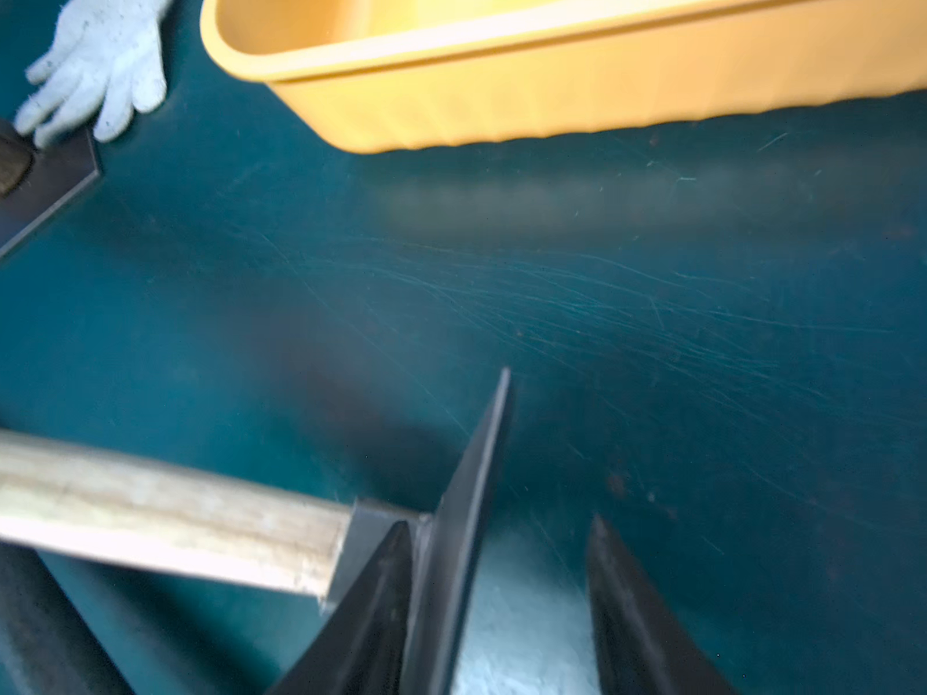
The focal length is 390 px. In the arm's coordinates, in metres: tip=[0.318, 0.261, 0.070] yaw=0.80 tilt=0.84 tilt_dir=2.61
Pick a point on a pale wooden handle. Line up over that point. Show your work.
Pale wooden handle: at (73, 500)
Spot straight below the gripper: (529, 535)
Gap right in the picture ≈ -0.112 m
Gap up in the picture ≈ 0.010 m
Picture right, in the arm's axes = (cos(yaw), sin(yaw)) = (cos(0.80), sin(0.80)) = (0.697, 0.717)
Picture up, in the arm's axes = (-sin(yaw), cos(yaw)) = (-0.717, 0.697)
Move = gap right × picture right + gap up × picture up = -0.112 × (0.697, 0.717) + 0.010 × (-0.717, 0.697) = (-0.085, -0.073) m
Target = tip + move = (0.318, 0.261) + (-0.085, -0.073) = (0.233, 0.188) m
Length of the move = √((-0.085)² + (-0.073)²) = 0.112 m
Lined up before the move (within 0.02 m)? 0.112 ≥ 0.02, so no
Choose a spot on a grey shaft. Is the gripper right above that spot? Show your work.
Grey shaft: at (54, 657)
Spot straight below the gripper: (529, 535)
Gap right in the picture ≈ -0.181 m
Gap up in the picture ≈ -0.045 m
Picture right, in the arm's axes = (cos(yaw), sin(yaw)) = (cos(0.80), sin(0.80)) = (0.697, 0.717)
Picture up, in the arm's axes = (-sin(yaw), cos(yaw)) = (-0.717, 0.697)
Move = gap right × picture right + gap up × picture up = -0.181 × (0.697, 0.717) + (-0.045) × (-0.717, 0.697) = (-0.094, -0.161) m
Target = tip + move = (0.318, 0.261) + (-0.094, -0.161) = (0.224, 0.100) m
Length of the move = √((-0.094)² + (-0.161)²) = 0.186 m
Lined up (within 0.02 m)? 0.186 ≥ 0.02, so no
